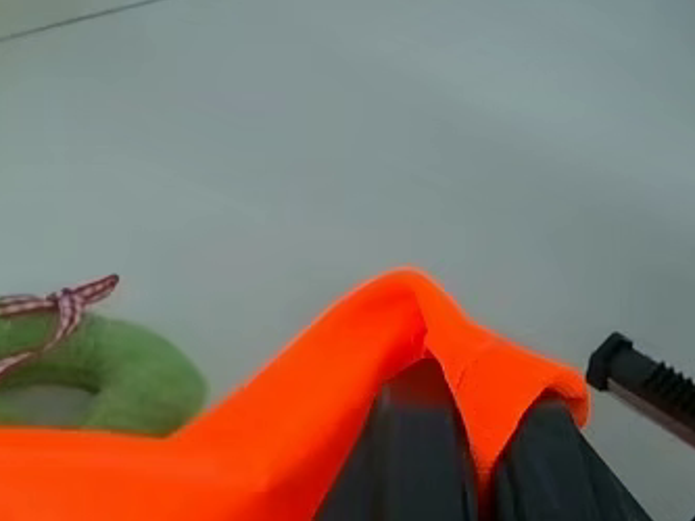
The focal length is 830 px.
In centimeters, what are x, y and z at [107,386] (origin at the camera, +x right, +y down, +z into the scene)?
(-6.0, 3.2, 20.7)

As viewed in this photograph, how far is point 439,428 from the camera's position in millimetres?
76

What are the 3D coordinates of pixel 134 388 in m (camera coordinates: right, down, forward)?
(-0.052, 0.032, 0.203)

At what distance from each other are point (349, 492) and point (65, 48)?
12.25 inches

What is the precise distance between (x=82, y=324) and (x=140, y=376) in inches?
0.88

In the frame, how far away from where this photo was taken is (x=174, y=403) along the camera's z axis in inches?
8.03

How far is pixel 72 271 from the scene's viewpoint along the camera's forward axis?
248 millimetres

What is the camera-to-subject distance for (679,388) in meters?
0.184

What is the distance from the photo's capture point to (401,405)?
80 millimetres

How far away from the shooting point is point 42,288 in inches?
9.47

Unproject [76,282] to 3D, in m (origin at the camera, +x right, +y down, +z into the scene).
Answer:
(-0.080, 0.007, 0.246)

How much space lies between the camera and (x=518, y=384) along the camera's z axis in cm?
8.2

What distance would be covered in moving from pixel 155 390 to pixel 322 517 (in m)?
0.143

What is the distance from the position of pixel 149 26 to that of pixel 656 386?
0.911 feet

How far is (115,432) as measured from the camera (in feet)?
0.629

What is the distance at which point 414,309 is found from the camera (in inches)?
4.50
